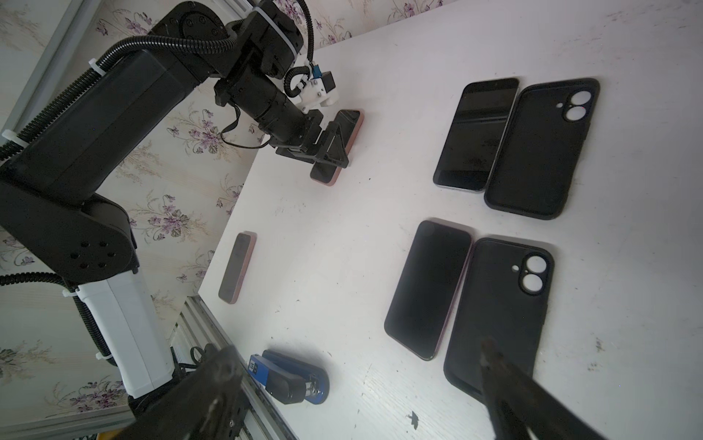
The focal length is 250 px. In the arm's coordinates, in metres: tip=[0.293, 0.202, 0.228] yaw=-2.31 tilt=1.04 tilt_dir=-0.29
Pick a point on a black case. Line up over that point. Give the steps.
Black case: at (543, 139)
Going straight down, the gripper lands at: (479, 343)
Offset right in the picture ~ 0.107 m
Offset up in the picture ~ 0.193 m
Picture right, in the arm's axes = (cos(yaw), sin(yaw)) = (cos(-2.31), sin(-2.31)) = (-0.674, -0.739)
Picture up, in the arm's axes = (-sin(yaw), cos(yaw)) = (0.739, -0.674)
Move = offset right * picture right + offset up * picture up = 0.107 * (-0.674, -0.739) + 0.193 * (0.739, -0.674) = (0.071, -0.209) m
Goal = tip + move = (0.293, 0.202) + (0.071, -0.209) = (0.364, -0.007) m
Length of the move = sqrt(0.071**2 + (-0.209)**2) = 0.221 m
Lined up already (within 0.02 m)? 0.221 >= 0.02, so no
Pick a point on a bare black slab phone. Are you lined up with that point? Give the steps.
Bare black slab phone: at (418, 312)
Going straight down, the gripper lands at: (479, 343)
Offset right in the picture ~ -0.060 m
Offset up in the picture ~ 0.032 m
Picture right, in the arm's axes = (cos(yaw), sin(yaw)) = (cos(-2.31), sin(-2.31)) = (-0.674, -0.739)
Picture up, in the arm's axes = (-sin(yaw), cos(yaw)) = (0.739, -0.674)
Move = offset right * picture right + offset up * picture up = -0.060 * (-0.674, -0.739) + 0.032 * (0.739, -0.674) = (0.064, 0.023) m
Goal = tip + move = (0.293, 0.202) + (0.064, 0.023) = (0.357, 0.225) m
Length of the move = sqrt(0.064**2 + 0.023**2) = 0.068 m
Lined up (within 0.02 m)? 0.068 >= 0.02, so no
